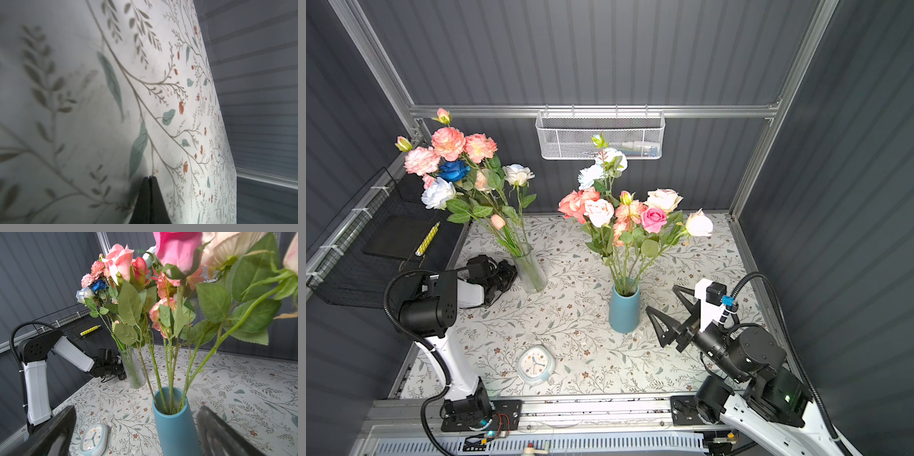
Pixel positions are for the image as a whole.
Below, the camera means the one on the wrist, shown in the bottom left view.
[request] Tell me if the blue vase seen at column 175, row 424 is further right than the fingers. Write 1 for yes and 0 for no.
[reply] 1
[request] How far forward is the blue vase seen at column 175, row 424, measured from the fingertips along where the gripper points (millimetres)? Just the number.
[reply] 77
